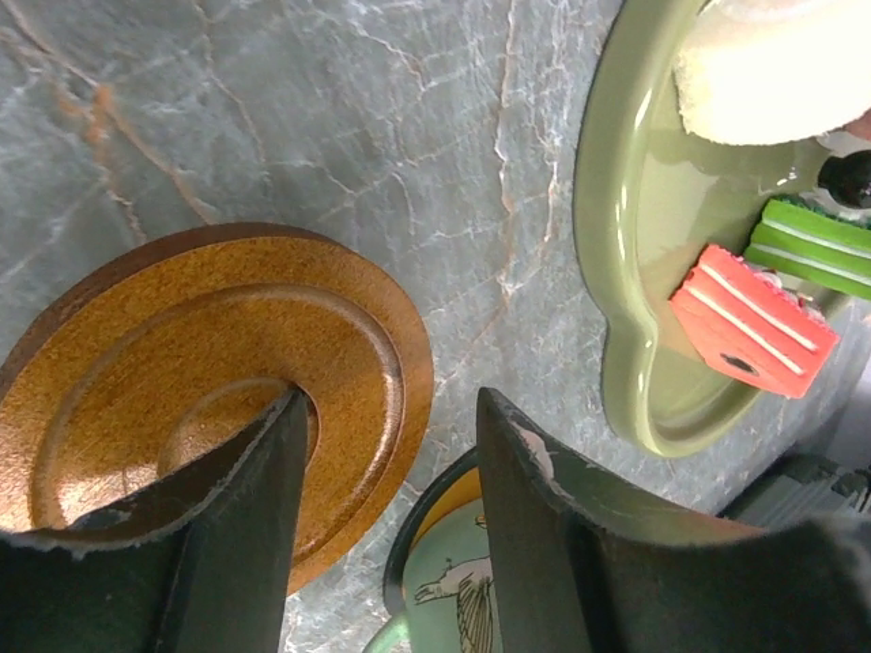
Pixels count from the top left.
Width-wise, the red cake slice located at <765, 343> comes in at 4.6cm.
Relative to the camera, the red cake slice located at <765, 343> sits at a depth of 24.3cm.
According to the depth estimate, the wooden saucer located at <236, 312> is 12.5cm from the camera.
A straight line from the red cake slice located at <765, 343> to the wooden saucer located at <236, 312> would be 22.2cm long.
